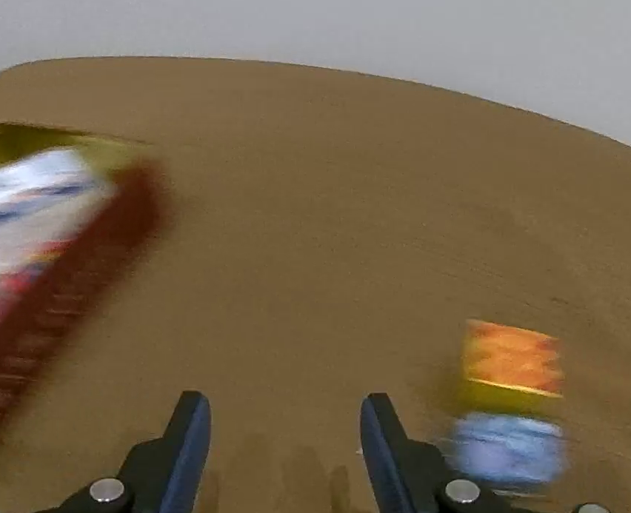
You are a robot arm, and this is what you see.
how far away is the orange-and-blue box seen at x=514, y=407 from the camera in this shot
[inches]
6.1
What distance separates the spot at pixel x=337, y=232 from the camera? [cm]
25.1
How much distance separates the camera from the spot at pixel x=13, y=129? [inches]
10.5
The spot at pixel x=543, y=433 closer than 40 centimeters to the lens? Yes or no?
yes
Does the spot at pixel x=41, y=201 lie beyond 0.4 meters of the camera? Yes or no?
no
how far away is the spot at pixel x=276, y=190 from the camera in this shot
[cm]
27.9
